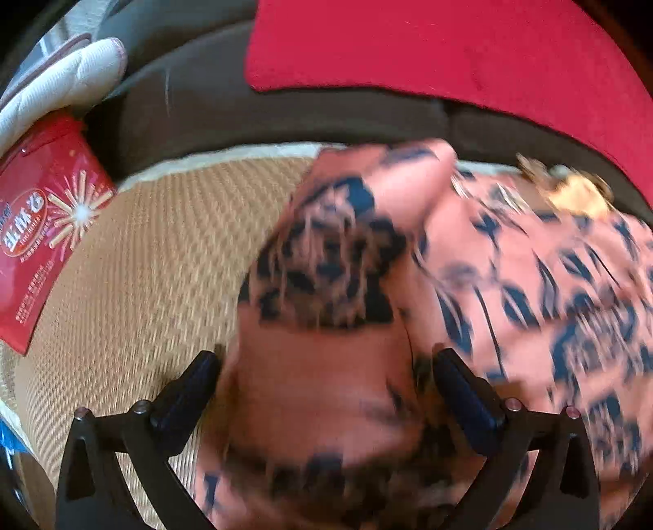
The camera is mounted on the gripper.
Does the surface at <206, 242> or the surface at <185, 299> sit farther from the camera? the surface at <206, 242>
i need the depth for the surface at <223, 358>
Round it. 12 centimeters
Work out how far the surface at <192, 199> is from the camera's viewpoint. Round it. 19 centimeters
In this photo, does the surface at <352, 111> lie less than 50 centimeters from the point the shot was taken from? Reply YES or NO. YES
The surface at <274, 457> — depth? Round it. 7 centimeters
